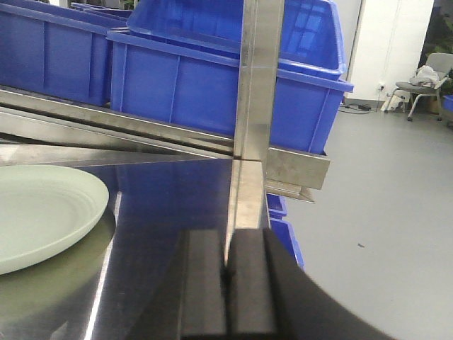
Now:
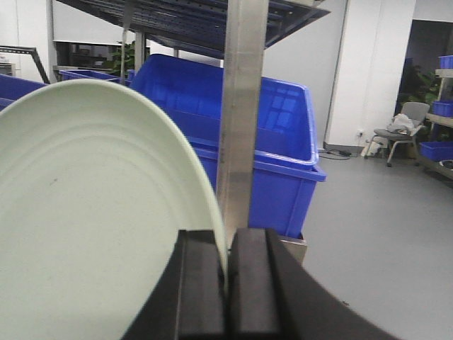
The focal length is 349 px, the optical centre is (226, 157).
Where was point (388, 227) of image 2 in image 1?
[407, 177]
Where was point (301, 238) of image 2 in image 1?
[324, 154]
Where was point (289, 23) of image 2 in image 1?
out of view
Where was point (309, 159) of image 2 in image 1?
[336, 68]
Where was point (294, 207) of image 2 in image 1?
[318, 121]
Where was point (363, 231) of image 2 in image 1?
[380, 180]
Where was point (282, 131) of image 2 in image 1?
[305, 54]
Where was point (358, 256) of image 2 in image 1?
[374, 203]
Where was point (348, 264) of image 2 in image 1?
[364, 210]
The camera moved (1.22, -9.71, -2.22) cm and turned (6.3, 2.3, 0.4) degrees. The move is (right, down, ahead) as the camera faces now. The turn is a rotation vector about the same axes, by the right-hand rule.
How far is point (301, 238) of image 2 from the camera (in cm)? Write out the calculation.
Same point in image 1: (324, 154)
Lens distortion: small
Corrected for the turn = (324, 154) rotated by (-6.3, -2.3, -0.4) degrees = (310, 192)
Shift in y = 192 - 238 = -46 px
Pixels from centre = 192 - 157 = 35 px
Depth = (focal length * move down - pixels from centre * move ahead) / shift = (349 * (-9.71) - 35 * (-2.22)) / (-46) = (-3388.79 - (-77.7)) / (-46) = -3311.09 / (-46) = 72.0 cm
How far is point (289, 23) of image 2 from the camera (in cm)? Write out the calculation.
Same point in image 1: out of view, so can't triangulate
Estimated depth: about 80.6 cm
